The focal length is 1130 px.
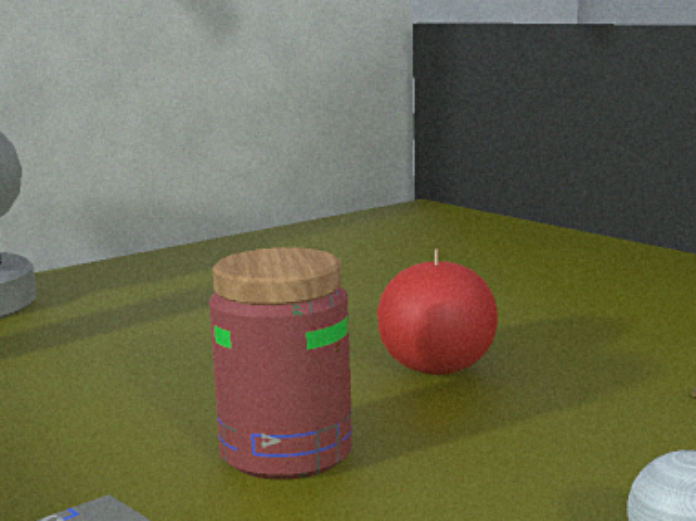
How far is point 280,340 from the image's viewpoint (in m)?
0.590

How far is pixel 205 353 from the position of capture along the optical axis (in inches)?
32.64

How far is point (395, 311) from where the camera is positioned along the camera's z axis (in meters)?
0.746

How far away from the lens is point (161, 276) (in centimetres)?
105.0

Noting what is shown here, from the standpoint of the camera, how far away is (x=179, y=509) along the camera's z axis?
584 millimetres

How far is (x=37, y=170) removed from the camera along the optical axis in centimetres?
110.4

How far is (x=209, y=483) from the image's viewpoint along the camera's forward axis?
0.613 m

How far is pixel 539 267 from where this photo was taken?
1038 millimetres
